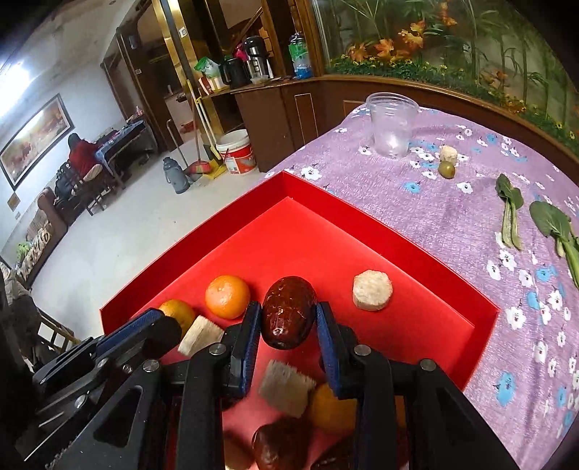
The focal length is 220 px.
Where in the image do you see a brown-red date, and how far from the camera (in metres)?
[289,311], 0.110 metres

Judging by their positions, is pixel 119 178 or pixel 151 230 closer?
pixel 151 230

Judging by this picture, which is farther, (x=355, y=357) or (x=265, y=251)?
(x=265, y=251)

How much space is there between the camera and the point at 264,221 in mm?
222

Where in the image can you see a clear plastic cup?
[391, 124]

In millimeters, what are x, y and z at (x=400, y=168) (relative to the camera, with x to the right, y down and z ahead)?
(152, -107, 252)

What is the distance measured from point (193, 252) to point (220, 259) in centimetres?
2.7

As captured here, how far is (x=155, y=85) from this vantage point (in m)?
2.189

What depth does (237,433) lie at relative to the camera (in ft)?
0.355

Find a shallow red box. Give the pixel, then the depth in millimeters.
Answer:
(224,231), 209 millimeters

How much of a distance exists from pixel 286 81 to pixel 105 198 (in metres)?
3.177

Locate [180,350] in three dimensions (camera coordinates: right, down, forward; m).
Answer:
(-0.073, 0.070, 0.128)

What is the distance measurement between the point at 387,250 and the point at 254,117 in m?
1.506

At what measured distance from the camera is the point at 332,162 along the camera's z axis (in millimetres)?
282

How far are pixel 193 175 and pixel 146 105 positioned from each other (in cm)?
178.9

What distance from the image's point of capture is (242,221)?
217mm

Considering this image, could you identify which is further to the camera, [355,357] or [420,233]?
[420,233]

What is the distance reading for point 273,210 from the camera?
9.02 inches

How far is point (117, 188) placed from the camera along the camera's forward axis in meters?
2.582

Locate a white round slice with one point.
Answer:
(372, 290)

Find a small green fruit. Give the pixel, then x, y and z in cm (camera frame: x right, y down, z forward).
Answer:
[446, 169], at (21.1, -10.5, 22.1)

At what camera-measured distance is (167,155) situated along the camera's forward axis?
2784mm
